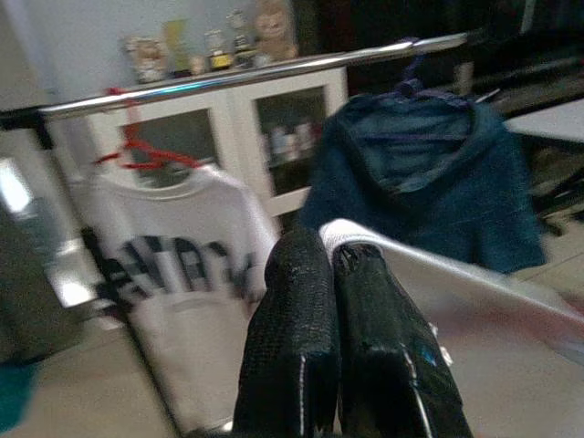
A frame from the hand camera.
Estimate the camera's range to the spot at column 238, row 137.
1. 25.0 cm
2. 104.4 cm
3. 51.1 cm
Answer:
2
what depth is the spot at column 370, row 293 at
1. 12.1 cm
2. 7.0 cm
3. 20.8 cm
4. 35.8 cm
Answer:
2
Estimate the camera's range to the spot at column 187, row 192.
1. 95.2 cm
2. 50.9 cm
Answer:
2
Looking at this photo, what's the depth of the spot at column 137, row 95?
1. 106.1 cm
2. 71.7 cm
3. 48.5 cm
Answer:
3
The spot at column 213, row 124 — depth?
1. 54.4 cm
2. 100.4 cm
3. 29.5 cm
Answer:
2
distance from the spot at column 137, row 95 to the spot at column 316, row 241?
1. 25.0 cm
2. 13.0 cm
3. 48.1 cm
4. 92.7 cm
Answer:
3
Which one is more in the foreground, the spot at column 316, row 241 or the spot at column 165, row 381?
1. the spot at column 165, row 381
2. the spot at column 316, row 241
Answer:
2
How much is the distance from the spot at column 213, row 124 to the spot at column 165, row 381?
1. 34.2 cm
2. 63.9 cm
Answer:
2
